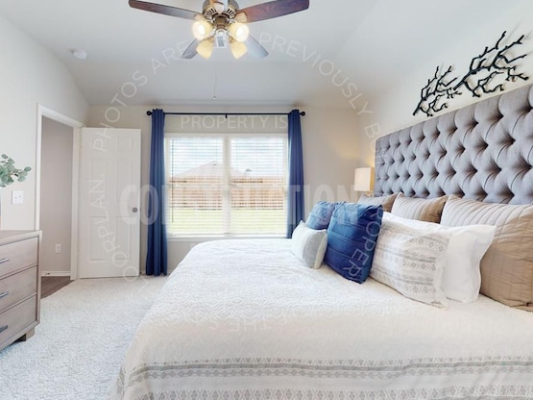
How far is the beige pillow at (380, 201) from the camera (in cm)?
230.1
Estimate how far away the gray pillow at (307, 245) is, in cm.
170.1
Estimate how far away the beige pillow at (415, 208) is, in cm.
180.7
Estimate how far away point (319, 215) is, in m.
2.008
